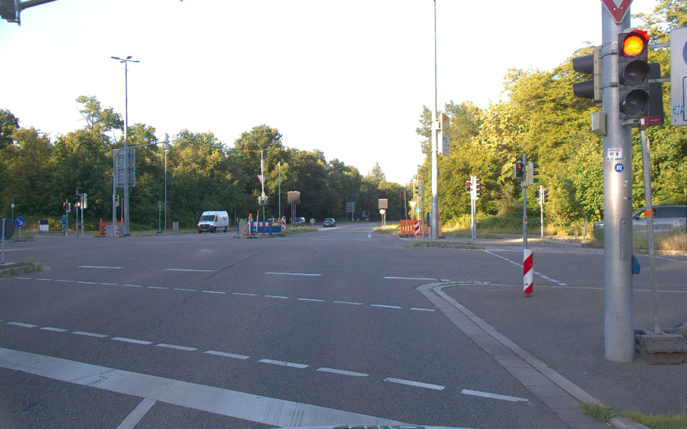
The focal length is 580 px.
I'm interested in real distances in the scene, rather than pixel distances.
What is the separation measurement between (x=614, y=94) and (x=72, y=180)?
67348mm

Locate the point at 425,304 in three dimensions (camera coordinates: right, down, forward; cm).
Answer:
(124, 145, 939)

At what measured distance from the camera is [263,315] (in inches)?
335

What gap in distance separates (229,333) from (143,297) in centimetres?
396

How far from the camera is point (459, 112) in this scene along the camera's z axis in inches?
3055

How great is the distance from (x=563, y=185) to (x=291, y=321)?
3930 centimetres

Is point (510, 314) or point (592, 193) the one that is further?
point (592, 193)

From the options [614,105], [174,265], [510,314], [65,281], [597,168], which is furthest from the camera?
[597,168]

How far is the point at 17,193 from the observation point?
209ft

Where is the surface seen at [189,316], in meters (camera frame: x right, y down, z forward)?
(-2.34, 1.47, 8.44)

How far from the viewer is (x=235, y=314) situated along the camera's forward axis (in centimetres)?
850

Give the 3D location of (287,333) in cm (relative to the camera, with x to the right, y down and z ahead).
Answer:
(-77, 146, 725)

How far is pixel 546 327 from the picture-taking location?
7.58 meters

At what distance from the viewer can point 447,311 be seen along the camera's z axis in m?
8.83

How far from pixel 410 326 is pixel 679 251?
1379cm

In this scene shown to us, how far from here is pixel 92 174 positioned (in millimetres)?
64928

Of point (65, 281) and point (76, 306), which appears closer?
point (76, 306)

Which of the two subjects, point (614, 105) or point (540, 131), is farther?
point (540, 131)

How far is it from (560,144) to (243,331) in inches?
1929

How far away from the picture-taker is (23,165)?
6482 centimetres

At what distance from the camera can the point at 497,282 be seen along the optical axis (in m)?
12.2

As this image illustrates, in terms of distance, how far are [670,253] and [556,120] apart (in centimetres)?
3537

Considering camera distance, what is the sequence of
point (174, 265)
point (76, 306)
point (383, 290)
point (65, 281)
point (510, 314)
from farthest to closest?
point (174, 265) → point (65, 281) → point (383, 290) → point (76, 306) → point (510, 314)
